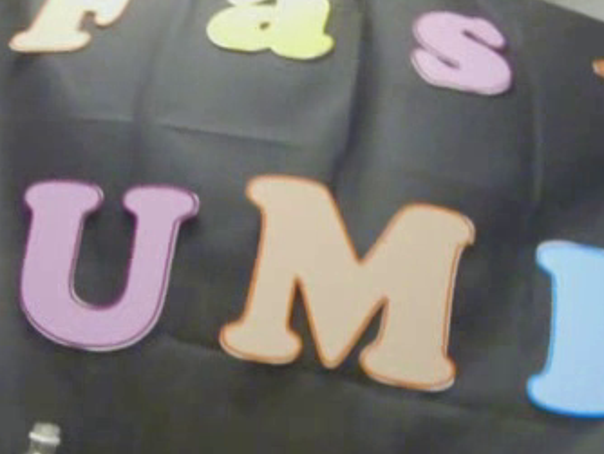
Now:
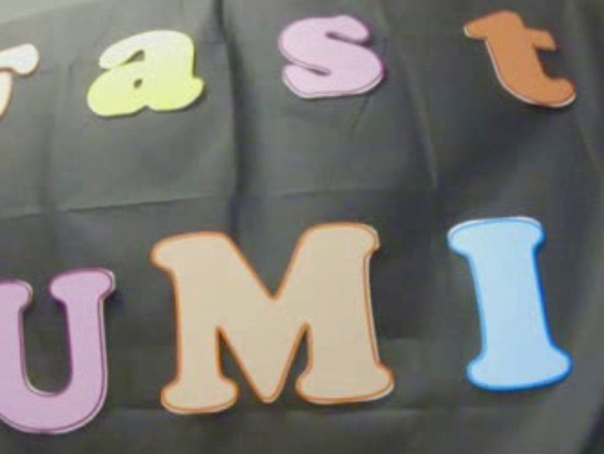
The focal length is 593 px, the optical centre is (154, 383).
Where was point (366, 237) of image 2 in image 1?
[462, 229]
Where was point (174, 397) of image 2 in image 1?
[233, 338]
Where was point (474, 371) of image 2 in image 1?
[533, 387]
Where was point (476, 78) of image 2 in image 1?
[595, 113]
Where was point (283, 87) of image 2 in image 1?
[410, 68]
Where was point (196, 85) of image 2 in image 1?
[324, 42]
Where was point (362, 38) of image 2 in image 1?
[497, 45]
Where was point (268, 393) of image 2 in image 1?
[330, 357]
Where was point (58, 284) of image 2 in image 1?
[134, 196]
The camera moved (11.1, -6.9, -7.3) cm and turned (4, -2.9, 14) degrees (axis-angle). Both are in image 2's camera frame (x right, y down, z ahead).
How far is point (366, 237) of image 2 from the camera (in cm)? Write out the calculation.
In image 1: (462, 229)
Lens distortion: too large to triangulate
Depth by eye ~ 88.3 cm
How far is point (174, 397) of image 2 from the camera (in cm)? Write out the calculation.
In image 1: (233, 338)
Lens distortion: too large to triangulate
Depth by eye ~ 95.4 cm
